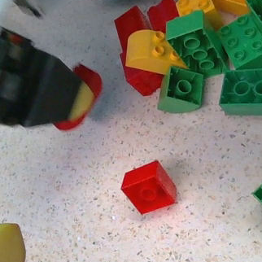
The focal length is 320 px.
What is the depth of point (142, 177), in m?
0.244
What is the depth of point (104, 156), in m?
0.317
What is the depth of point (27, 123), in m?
0.244
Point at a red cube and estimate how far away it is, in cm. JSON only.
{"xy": [149, 186], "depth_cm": 24.4}
